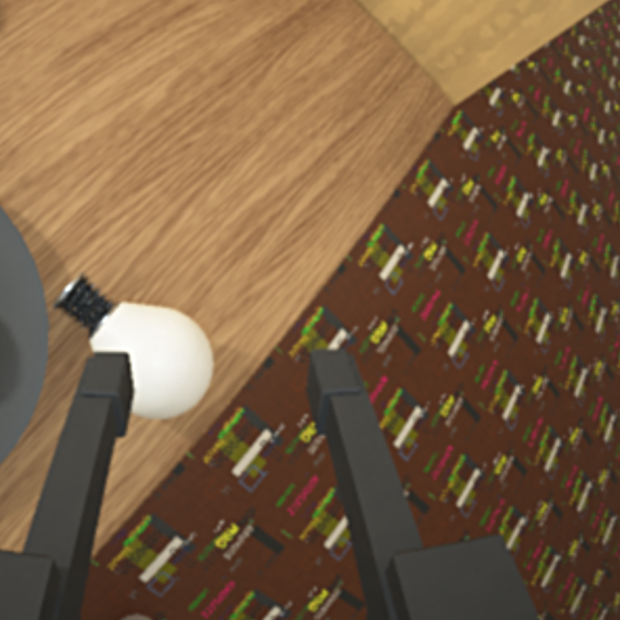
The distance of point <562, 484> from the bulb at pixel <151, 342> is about 1.68m.
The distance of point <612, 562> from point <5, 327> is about 2.24m.
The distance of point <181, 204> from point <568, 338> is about 1.64m.
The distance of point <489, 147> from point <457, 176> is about 0.23m.
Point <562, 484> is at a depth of 1.51m.
